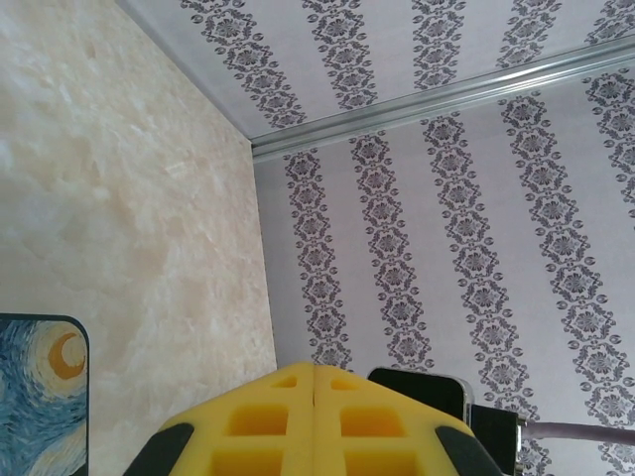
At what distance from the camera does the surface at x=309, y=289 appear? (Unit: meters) Its depth is about 0.709 m.
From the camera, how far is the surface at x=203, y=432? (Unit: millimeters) I'd say 62 mm.
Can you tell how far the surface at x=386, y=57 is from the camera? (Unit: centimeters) Maybe 59.6 cm.
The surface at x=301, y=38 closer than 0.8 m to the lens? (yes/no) yes
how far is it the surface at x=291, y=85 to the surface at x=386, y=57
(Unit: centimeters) 15.5 cm
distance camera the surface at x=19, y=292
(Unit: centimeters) I'd estimate 23.4 cm.
